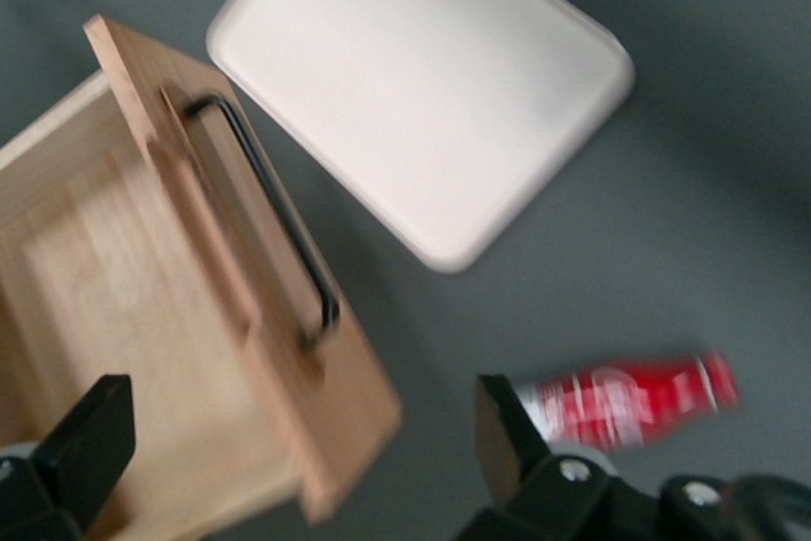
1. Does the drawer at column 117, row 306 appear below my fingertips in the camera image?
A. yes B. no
B
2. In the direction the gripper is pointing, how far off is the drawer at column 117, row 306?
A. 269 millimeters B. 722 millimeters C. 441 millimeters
A
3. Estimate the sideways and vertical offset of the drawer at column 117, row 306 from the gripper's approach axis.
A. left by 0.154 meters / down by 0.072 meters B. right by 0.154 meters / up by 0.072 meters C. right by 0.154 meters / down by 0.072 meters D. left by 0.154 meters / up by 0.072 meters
A
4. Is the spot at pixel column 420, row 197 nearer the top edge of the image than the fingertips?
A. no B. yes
B
